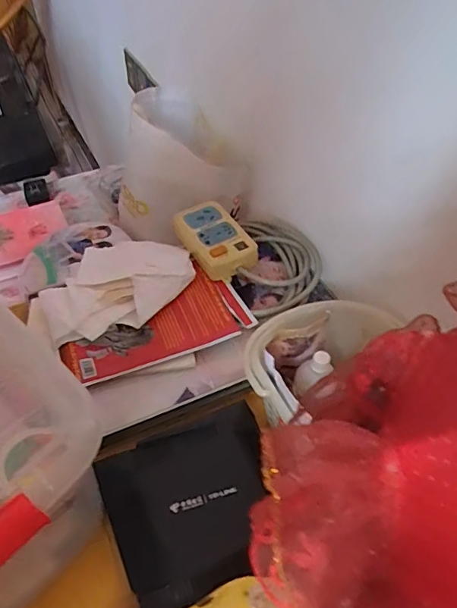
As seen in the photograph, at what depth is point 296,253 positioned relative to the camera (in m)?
0.70

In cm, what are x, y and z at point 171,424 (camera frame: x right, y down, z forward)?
(-6.3, 13.2, 53.5)

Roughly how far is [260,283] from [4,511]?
1.456 ft

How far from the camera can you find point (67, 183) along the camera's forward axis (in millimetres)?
1161

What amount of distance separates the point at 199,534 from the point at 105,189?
83.3 centimetres

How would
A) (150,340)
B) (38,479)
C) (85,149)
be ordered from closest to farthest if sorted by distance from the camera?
(38,479) → (150,340) → (85,149)

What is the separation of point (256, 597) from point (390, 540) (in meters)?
0.11

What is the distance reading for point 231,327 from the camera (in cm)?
59.9

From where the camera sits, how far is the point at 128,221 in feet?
3.00

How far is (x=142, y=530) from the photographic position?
0.47 metres

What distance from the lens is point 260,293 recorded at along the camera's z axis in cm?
67.2

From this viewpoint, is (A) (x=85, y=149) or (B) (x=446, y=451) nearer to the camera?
(B) (x=446, y=451)

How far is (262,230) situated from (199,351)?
24.4 cm

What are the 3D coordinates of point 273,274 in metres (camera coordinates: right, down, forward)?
(0.064, -0.042, 0.694)

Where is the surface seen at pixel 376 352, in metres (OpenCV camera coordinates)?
(0.075, 0.025, 0.246)

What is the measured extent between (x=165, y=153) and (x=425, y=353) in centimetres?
67.5

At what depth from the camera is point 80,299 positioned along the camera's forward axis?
0.62 metres

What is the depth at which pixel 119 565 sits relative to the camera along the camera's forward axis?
1.538ft

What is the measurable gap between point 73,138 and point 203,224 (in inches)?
74.41

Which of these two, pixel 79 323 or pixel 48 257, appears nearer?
pixel 79 323

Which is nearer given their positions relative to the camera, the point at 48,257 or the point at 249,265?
the point at 249,265

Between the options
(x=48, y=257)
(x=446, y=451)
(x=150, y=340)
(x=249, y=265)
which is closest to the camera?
(x=446, y=451)

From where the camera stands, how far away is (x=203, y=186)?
846 mm
